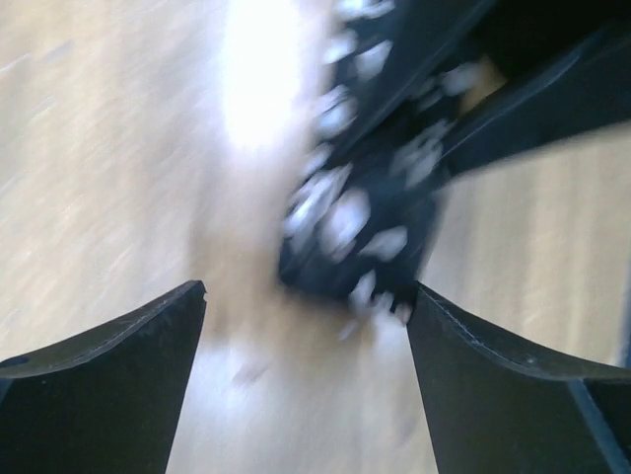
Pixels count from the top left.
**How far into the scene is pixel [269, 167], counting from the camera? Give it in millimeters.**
186 millimeters.

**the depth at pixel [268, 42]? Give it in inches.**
7.2 inches.

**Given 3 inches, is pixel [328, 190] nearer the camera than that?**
No.

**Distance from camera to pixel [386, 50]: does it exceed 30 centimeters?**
No.

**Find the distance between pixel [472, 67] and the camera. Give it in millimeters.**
156 millimeters.

